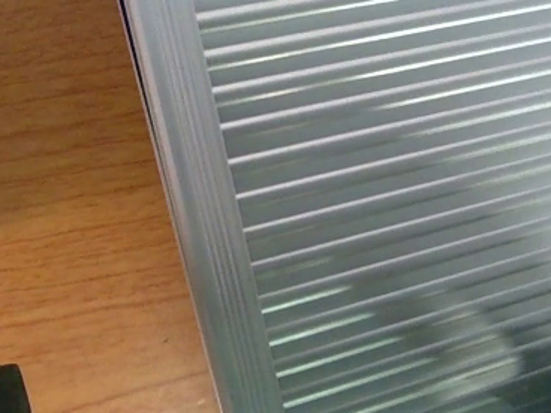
[request] does the spot at pixel <433, 196> exceed 2 inches in distance from the camera
1) Yes 2) No
[reply] 1) Yes
[request] does the spot at pixel <120, 147> exceed 12 inches in distance from the camera
1) Yes 2) No
[reply] 2) No
[request] does the spot at pixel <481, 368> exceed 1.6 inches in distance from the camera
1) Yes 2) No
[reply] 1) Yes
[request] does the spot at pixel <113, 325> exceed 13 inches in distance from the camera
1) Yes 2) No
[reply] 2) No
[request] does the spot at pixel <26, 361> exceed 12 inches in distance from the camera
1) No 2) Yes
[reply] 1) No
[request] does the spot at pixel <222, 286> exceed 5.3 inches in distance from the camera
1) No 2) Yes
[reply] 1) No
[request] How far into the scene is the spot at pixel <547, 277>, counting from the camera?
1) 16.8 inches 2) 1.6 inches 3) 7.7 inches 4) 3.5 inches
[reply] 4) 3.5 inches
